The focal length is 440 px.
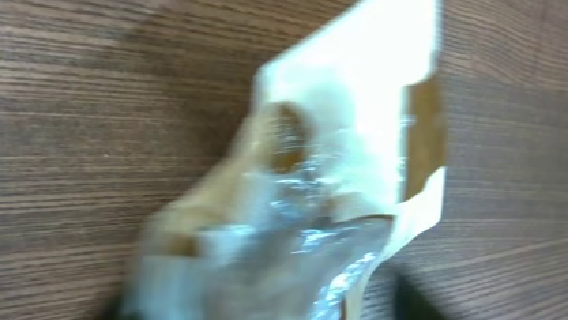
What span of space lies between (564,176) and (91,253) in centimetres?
35.6

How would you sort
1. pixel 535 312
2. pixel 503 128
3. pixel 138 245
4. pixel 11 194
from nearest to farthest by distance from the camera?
pixel 11 194 → pixel 138 245 → pixel 503 128 → pixel 535 312

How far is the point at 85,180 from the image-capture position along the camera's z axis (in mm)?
158

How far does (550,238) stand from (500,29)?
0.605 feet

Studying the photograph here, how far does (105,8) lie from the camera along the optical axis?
151 mm

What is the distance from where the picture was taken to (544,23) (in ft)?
1.011

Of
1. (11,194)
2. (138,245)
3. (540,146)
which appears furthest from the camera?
(540,146)

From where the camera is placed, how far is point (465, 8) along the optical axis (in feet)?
0.845

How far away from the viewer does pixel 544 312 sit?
0.375m

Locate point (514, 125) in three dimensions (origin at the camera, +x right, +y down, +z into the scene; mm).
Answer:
(159, -24, 306)

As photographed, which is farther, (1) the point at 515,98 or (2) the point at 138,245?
(1) the point at 515,98

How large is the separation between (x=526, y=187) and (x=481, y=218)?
56mm

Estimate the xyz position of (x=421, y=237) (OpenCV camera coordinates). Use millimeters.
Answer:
(82, 46, 270)

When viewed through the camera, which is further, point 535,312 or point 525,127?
point 535,312

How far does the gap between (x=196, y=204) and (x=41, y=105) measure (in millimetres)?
68

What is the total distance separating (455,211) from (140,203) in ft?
0.658

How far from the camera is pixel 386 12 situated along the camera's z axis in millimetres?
221

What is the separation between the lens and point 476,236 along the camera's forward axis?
0.990 feet

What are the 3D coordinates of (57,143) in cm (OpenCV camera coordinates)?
(-7.8, -0.6, 15.0)

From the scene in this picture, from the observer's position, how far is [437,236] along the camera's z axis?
278 millimetres

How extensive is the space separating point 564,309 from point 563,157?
142 mm

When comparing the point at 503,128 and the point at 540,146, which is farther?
the point at 540,146

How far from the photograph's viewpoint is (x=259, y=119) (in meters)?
0.185
